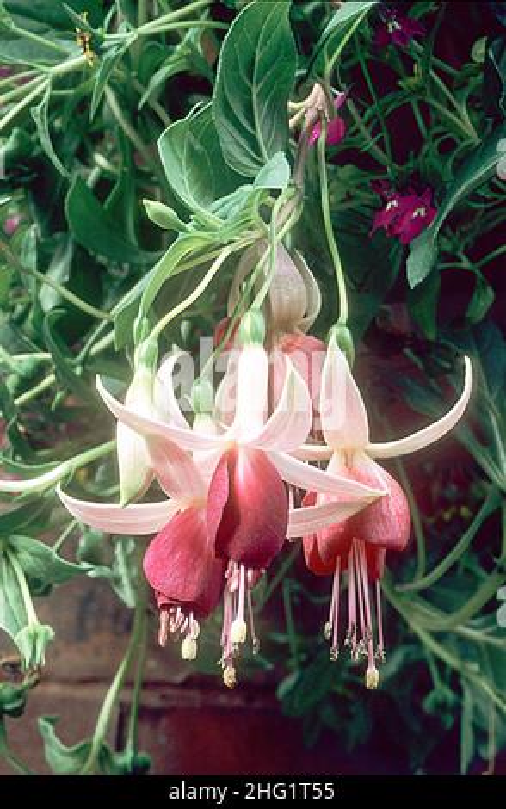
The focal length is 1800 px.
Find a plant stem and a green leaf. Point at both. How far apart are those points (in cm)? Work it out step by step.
Plant stem: pixel (331, 229), depth ≈ 37.2 cm
Green leaf: pixel (195, 160), depth ≈ 36.5 cm
Difference across the image ≈ 3.1 cm
Depth difference = 37.2 − 36.5 = 0.7 cm
Total distance = √(difference across the image² + depth difference²) = √(3.1² + 0.7²) = 3.2 cm
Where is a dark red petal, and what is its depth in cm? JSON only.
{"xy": [246, 508], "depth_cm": 32.1}
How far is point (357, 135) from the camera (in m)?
0.458
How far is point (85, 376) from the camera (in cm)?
45.7
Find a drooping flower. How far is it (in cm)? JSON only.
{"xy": [370, 522], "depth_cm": 33.7}
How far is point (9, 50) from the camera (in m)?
0.440
